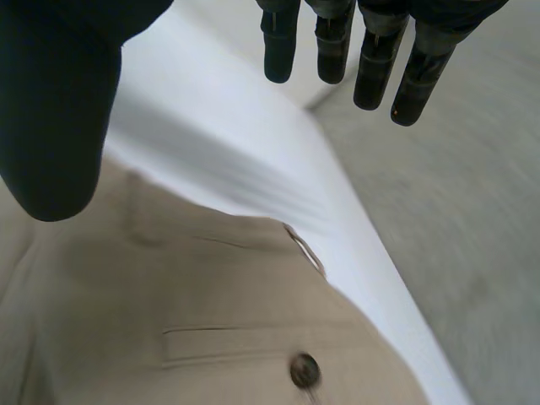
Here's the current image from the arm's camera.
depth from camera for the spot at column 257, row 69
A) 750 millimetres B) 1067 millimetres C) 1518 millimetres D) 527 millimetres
A
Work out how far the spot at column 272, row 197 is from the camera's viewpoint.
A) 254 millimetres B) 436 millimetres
B
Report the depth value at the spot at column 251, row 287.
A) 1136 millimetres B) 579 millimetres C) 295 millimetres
C
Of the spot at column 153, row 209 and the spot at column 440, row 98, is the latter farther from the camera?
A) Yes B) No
A
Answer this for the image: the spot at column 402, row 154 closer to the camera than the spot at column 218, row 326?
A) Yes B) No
B
